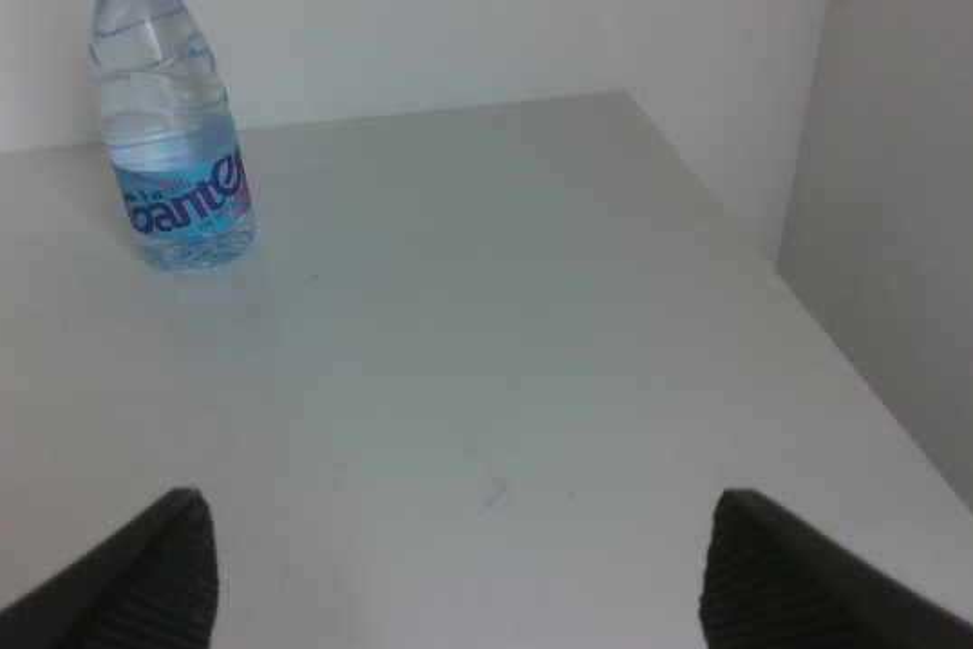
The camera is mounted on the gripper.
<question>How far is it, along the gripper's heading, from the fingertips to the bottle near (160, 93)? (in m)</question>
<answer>Approx. 0.318 metres.</answer>
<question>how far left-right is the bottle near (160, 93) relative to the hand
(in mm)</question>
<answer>Left 135 millimetres.</answer>
